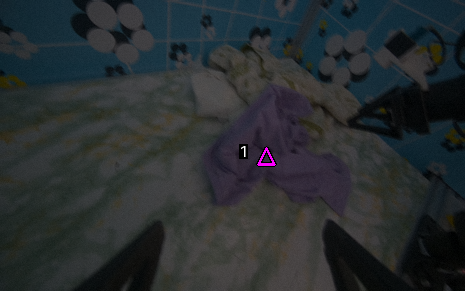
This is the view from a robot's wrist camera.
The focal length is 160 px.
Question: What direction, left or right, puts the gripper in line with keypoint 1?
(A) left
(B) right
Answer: (B) right

